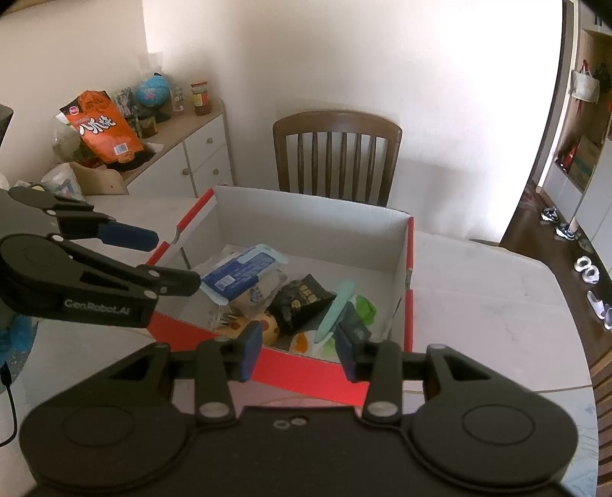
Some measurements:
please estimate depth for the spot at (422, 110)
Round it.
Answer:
about 34 inches
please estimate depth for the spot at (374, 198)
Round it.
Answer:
about 44 inches
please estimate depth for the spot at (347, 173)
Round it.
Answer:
about 42 inches
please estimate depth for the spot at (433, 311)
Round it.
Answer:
about 14 inches
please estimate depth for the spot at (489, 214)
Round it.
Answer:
about 42 inches
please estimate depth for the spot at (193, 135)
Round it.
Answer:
about 34 inches
